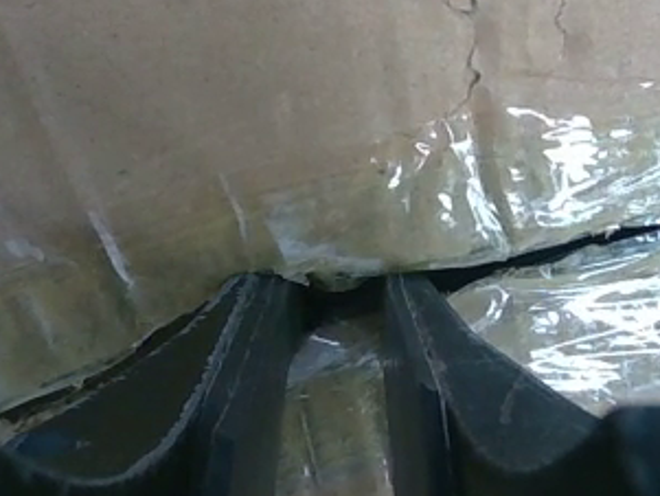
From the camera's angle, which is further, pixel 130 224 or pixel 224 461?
pixel 130 224

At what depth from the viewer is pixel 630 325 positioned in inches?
5.67

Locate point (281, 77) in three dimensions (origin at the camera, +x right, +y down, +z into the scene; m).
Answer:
(-0.007, -0.024, 0.122)

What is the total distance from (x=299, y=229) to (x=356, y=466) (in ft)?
0.15

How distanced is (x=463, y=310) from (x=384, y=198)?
2.3 centimetres

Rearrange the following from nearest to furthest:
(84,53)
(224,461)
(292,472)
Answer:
(224,461) → (84,53) → (292,472)

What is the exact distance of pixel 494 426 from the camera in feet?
0.26

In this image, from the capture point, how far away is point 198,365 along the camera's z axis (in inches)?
3.83

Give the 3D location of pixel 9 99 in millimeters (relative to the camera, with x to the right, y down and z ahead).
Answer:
(-46, -21, 123)

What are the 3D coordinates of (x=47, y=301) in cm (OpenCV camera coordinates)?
(-4.4, 0.8, 13.5)

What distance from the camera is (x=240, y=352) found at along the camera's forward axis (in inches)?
4.08

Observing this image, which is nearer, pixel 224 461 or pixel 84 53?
pixel 224 461

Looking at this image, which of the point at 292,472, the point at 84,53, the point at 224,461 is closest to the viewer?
the point at 224,461

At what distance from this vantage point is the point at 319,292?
137mm

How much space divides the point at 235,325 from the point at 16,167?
1.72 inches

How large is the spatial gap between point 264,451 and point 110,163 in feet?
0.15

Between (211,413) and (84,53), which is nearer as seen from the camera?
(211,413)

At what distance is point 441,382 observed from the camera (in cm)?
9.1

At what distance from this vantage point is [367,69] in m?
0.12

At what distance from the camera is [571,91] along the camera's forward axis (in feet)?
0.41

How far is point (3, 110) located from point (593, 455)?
10.7cm

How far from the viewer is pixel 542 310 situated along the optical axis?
141 millimetres

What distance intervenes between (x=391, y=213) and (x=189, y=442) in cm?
6.4
